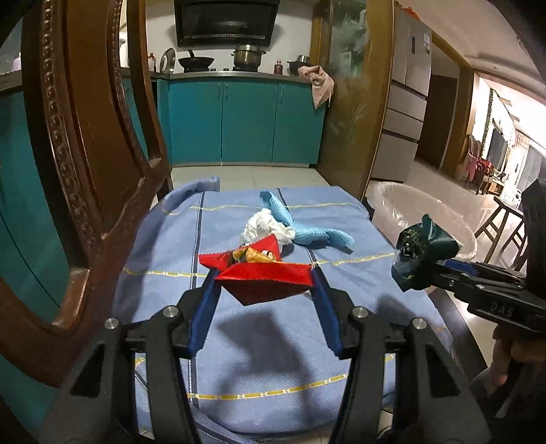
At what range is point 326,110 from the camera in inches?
60.93

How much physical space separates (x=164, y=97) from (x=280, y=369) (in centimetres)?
157.0

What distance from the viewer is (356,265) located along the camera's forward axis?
0.929 feet

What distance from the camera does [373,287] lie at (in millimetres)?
247

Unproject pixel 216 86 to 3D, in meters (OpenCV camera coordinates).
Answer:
(-0.356, -1.001, 1.318)

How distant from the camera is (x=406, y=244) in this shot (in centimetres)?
14.5

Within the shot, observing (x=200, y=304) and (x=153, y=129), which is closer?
(x=200, y=304)

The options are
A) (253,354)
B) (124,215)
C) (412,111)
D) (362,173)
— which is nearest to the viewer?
(253,354)

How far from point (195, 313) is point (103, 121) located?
231 mm

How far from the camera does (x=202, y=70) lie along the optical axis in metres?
1.381

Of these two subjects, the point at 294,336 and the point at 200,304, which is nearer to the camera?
the point at 200,304

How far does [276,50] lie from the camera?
1.565m

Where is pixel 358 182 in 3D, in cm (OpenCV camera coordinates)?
(60.0, -24.0, 122.7)

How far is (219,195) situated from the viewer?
43.2 cm

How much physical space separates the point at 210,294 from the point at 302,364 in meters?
0.146

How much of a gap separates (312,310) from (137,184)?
28.2 centimetres

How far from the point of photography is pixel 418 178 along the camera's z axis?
6.933ft

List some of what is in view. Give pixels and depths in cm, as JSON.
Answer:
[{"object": "twisted pale-blue textured rag", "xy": [307, 228], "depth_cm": 30.7}, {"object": "crumpled red foil snack wrapper", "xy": [262, 276], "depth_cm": 10.3}]
